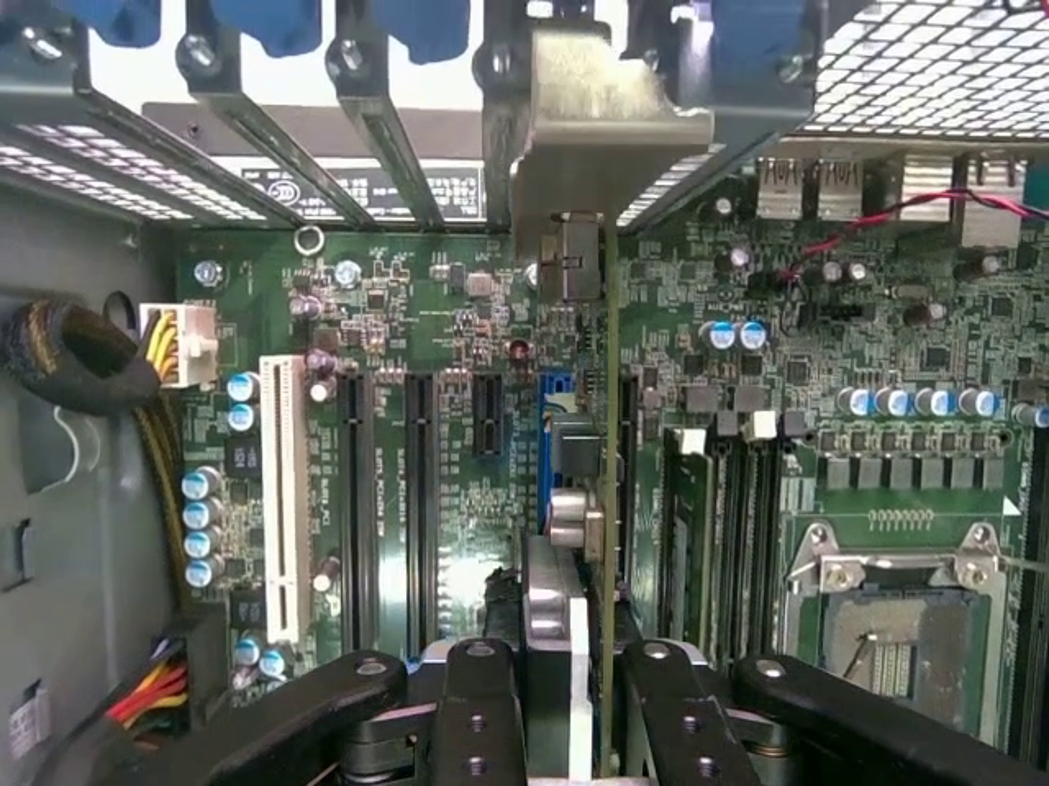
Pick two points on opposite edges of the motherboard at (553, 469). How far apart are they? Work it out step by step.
True size ≈ 27.4 cm
Edge pixels: (185, 456), (1030, 486)
Apparent size = √((1030 − 185)² + (486 − 456)²) = 846 px
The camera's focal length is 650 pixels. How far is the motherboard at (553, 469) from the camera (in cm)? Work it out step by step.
Depth = focal length × true size / apparent size = 650 × 27.4 / 846 = 21.1 cm
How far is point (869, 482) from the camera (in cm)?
20.3
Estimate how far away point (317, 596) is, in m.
0.20
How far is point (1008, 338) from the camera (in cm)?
20.8
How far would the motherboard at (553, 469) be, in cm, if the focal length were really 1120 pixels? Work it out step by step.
Depth = focal length × true size / apparent size = 1120 × 27.4 / 846 = 36.3 cm
